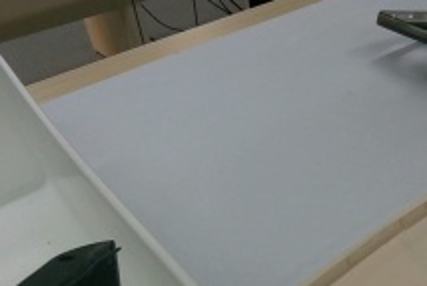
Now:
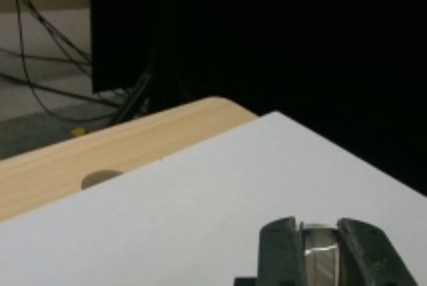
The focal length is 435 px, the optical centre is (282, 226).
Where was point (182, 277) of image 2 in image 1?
[338, 56]
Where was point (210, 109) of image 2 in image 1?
out of view
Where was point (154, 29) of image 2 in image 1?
out of view
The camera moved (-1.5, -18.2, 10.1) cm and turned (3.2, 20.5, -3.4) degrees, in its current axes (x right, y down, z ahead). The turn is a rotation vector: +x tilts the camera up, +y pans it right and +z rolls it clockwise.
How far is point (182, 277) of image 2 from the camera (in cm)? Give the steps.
Match in image 1: (338, 56)
Lens distortion: small
Corrected for the turn = (338, 56) rotated by (-3.2, -20.5, 3.4) degrees = (190, 80)
Shift in y = 80 − 277 = -197 px
Pixels from centre = 80 − 226 = -146 px
Depth = (focal length × move down − pixels from centre × move ahead) ÷ shift = (435 × (-18.2) − (-146) × 10.1) ÷ (-197) = (-7917 − (-1474.6)) ÷ (-197) = -6442.4 ÷ (-197) = 32.7 cm
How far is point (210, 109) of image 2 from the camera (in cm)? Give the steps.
Match in image 1: out of view, so can't triangulate
Depth by eye ≈ 57.6 cm
